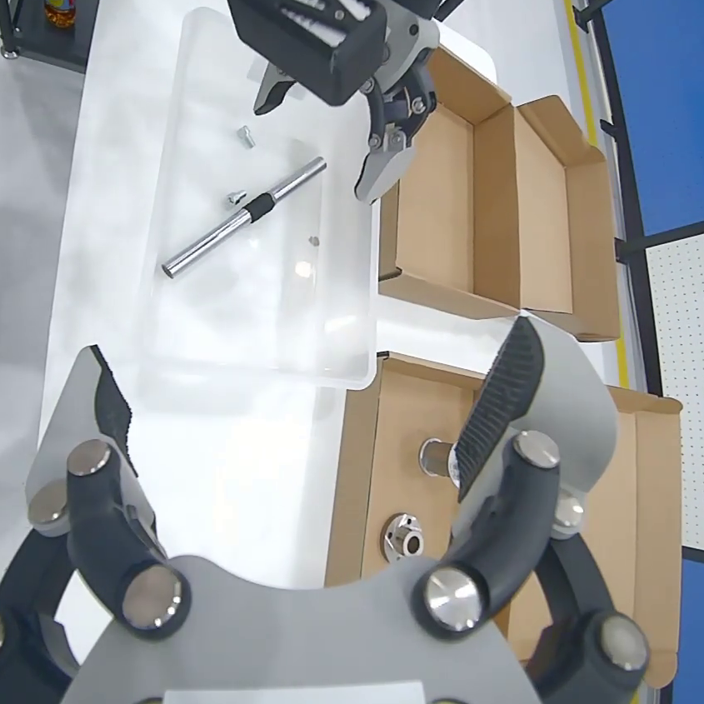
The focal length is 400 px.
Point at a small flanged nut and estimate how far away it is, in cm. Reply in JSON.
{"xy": [401, 539], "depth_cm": 38.8}
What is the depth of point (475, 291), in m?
0.552
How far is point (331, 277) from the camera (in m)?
0.435
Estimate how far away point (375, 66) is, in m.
0.172
